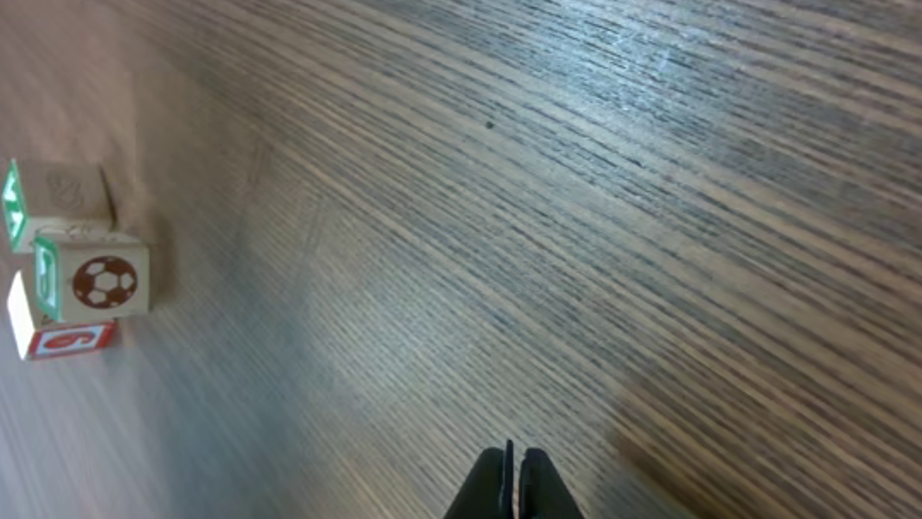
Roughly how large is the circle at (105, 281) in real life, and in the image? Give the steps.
Actual size: about 2.0 cm
Edge pixels: (105, 256), (105, 308)
Apparent size = 308 - 256 = 52 px
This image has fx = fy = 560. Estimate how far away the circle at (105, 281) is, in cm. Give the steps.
Depth = focal length * actual size / apparent size = 560 * 2.0 / 52 = 21.5 cm
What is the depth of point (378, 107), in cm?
13.7
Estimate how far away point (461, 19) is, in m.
0.120
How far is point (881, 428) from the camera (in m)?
0.079
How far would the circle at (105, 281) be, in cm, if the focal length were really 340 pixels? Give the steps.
Depth = focal length * actual size / apparent size = 340 * 2.0 / 52 = 13.1 cm
